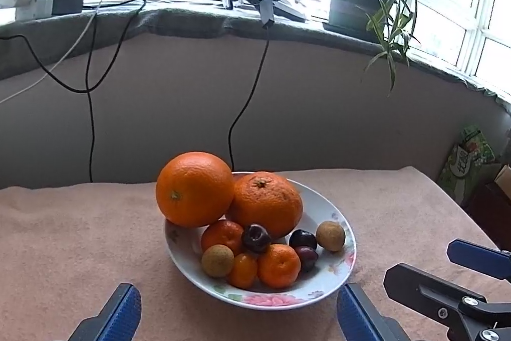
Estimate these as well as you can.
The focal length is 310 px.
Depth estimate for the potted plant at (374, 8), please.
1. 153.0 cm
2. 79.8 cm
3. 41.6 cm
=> 3
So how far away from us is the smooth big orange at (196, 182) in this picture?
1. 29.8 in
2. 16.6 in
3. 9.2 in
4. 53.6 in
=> 3
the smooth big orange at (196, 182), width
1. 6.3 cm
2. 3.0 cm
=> 1
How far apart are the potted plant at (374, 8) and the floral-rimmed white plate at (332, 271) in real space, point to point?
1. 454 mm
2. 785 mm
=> 1
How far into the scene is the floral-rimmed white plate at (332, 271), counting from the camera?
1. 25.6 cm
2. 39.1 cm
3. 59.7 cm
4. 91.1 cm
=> 1
